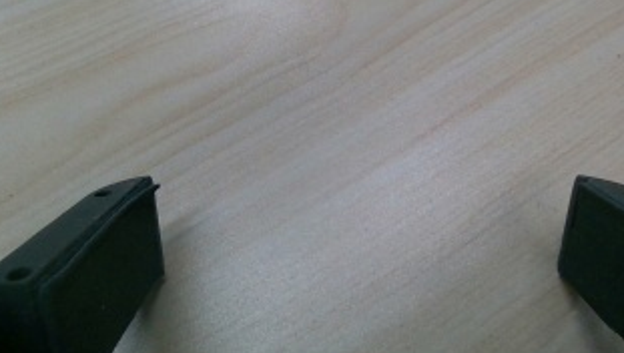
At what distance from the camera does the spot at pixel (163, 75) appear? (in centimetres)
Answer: 12.7 cm
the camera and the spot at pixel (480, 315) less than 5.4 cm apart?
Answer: nope
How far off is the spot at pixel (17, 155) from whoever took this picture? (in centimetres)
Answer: 11.6 cm
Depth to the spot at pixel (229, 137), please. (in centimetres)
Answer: 11.7 cm
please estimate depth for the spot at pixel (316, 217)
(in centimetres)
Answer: 10.7 cm
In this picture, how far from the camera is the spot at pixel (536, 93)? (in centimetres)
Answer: 12.2 cm
